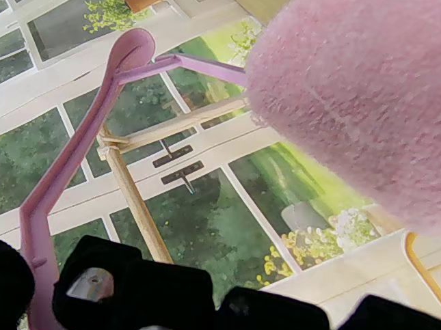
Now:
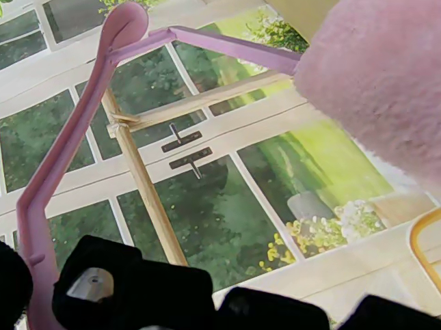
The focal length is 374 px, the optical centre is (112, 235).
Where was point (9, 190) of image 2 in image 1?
[0, 212]
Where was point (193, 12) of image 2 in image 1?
[178, 26]
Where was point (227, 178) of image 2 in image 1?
[220, 192]
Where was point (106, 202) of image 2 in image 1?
[99, 221]
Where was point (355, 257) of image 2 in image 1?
[352, 266]
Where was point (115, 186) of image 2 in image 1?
[108, 204]
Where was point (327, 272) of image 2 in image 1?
[325, 283]
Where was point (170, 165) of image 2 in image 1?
[162, 181]
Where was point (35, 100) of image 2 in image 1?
[24, 120]
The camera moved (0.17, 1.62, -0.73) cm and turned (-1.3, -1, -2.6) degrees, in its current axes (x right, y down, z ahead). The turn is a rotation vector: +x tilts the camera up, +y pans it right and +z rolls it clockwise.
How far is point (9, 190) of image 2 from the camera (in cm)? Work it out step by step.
In image 1: (0, 212)
Lens distortion: small
Without the rotation = (0, 212) rotated by (1.3, 1, 2.6) degrees = (8, 199)
Shift in y = 199 - 190 = 9 px, too small to triangulate
Estimated depth ≈ 69.5 cm
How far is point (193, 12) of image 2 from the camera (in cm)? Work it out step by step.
In image 1: (178, 26)
Lens distortion: small
Without the rotation = (178, 26) rotated by (1.3, 1, 2.6) degrees = (195, 17)
Shift in y = 17 - 12 = 5 px, too small to triangulate
Estimated depth ≈ 78.6 cm
